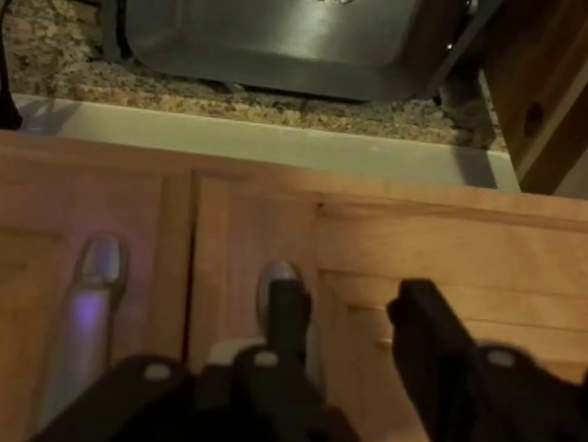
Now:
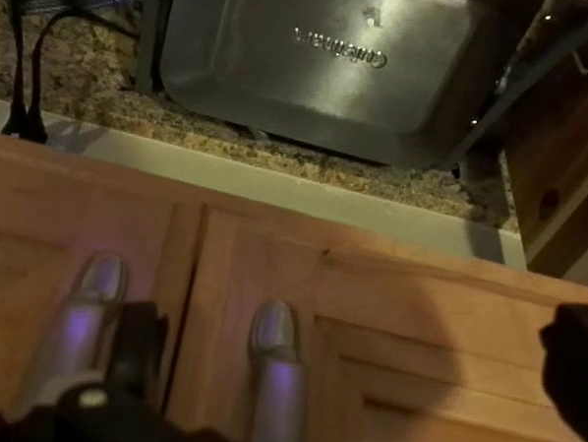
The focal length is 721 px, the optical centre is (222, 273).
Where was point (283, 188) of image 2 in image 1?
[266, 139]
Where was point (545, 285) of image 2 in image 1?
[541, 206]
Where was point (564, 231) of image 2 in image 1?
[553, 144]
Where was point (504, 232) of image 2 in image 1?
[492, 153]
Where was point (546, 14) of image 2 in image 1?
out of view
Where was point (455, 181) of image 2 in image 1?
[437, 108]
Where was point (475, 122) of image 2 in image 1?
[451, 46]
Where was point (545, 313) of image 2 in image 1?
[546, 235]
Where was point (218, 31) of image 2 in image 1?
out of view
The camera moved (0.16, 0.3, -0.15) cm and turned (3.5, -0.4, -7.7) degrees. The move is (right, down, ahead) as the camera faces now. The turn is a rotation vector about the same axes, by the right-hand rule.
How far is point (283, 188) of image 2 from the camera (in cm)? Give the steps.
Same point in image 1: (266, 139)
Lens distortion: small
Corrected for the turn = (266, 139) rotated by (-3.5, 0.4, 7.7) degrees = (285, 191)
Disparity in y = 191 − 188 = 3 px, too small to triangulate
Depth by eye ≈ 74.8 cm
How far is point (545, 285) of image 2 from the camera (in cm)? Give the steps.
Same point in image 1: (541, 206)
Lens distortion: small
Corrected for the turn = (541, 206) rotated by (-3.5, 0.4, 7.7) degrees = (550, 294)
Disparity in y = 294 − 285 = 9 px, too small to triangulate
Depth by eye ≈ 27.0 cm
